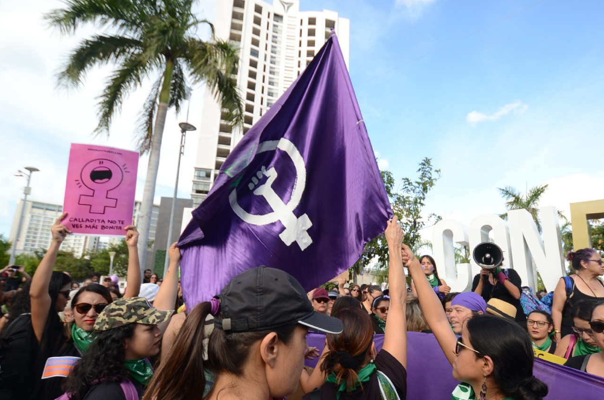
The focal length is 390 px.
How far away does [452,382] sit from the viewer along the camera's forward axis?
2906 mm

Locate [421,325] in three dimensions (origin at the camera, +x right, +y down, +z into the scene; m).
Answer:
(1.33, 1.40, 4.26)

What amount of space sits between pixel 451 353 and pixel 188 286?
2.28 meters

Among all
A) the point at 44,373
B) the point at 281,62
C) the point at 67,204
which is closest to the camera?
the point at 44,373

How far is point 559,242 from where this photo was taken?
9569 millimetres

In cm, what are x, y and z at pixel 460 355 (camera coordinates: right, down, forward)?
(80, 79, 193)

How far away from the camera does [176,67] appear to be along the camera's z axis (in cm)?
1279

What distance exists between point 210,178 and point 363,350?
57.7 m

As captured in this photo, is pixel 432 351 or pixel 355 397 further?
pixel 432 351

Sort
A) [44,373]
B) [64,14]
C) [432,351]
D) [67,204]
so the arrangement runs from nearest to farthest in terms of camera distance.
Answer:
[44,373], [432,351], [67,204], [64,14]

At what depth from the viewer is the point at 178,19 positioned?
11879 mm

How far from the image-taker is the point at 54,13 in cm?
1083

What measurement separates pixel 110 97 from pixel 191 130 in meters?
7.15

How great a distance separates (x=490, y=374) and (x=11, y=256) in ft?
97.6

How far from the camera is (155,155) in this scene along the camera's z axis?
11621 millimetres

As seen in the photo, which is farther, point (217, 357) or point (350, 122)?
point (350, 122)

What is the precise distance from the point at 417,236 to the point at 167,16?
38.9 ft

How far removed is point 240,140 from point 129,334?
6.66ft

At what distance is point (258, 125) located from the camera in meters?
3.78

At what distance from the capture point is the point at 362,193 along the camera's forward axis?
3096mm

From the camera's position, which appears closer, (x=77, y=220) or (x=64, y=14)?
(x=77, y=220)

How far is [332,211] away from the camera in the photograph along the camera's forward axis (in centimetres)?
333

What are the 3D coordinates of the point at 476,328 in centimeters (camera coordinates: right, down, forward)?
(87, 64, 189)
